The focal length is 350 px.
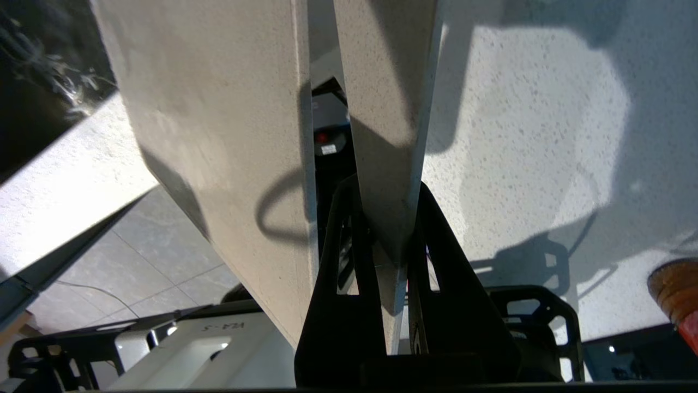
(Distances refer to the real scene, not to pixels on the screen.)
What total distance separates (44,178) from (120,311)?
1.730 meters

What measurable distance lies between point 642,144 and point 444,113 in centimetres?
19.7

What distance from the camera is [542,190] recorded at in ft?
1.232

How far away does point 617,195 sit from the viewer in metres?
0.368

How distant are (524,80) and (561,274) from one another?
0.259 m

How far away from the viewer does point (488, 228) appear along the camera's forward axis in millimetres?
411

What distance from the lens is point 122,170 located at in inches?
17.23

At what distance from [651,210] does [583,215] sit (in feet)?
0.221

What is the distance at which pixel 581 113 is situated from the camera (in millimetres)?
328

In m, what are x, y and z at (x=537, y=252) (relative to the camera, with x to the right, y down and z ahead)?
(0.228, 0.067, 0.422)

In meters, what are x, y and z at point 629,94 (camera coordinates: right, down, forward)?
(0.256, -0.094, 0.316)

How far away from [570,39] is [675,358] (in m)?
0.446

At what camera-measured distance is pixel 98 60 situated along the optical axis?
0.368 metres

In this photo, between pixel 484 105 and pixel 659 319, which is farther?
pixel 659 319

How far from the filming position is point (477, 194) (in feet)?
1.269

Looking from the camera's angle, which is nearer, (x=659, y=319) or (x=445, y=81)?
(x=445, y=81)

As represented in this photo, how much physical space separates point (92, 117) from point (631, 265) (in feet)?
2.165

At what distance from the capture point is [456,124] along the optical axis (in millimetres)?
346

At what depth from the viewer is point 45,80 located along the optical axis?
0.387 metres

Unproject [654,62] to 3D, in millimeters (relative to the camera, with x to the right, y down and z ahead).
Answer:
(267, -118, 302)
